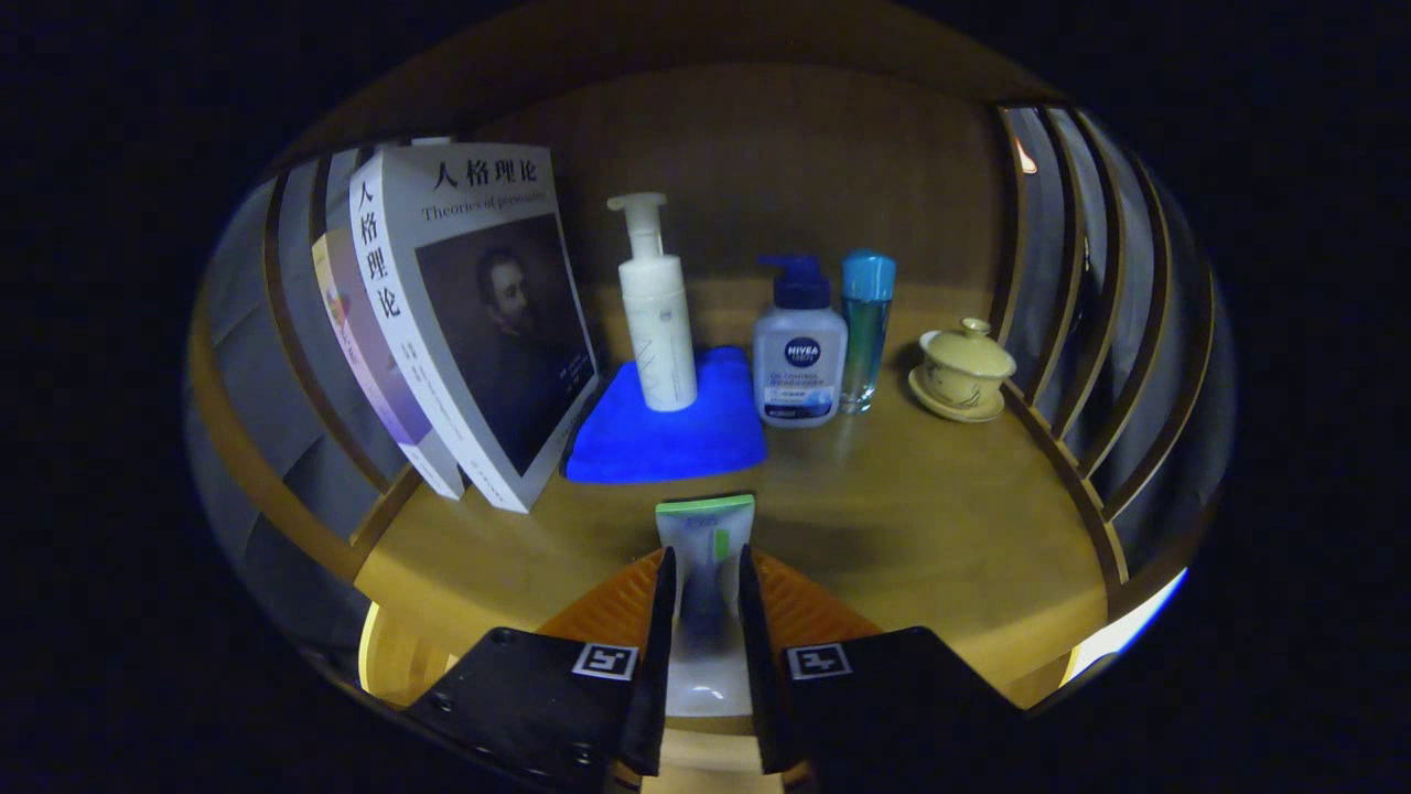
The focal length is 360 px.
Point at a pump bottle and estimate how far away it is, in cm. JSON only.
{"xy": [656, 303], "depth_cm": 22.2}
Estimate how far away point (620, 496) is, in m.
0.22
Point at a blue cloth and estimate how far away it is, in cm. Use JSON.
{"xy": [672, 436], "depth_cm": 23.6}
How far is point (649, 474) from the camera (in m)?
0.23
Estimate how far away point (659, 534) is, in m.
0.19
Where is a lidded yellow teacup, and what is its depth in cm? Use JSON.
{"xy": [962, 369], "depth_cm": 21.7}
